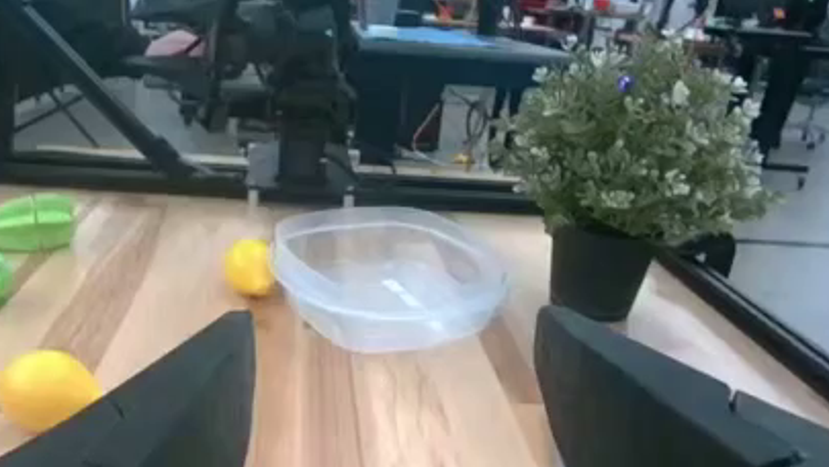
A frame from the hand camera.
If you kept only the pixel columns with index above width / 2, would the yellow fruit seen at [48, 388] still be visible?
=> no
If you were aiming the camera, would you swing it right or left to put the yellow fruit seen at [48, 388] dead centre?
=> left
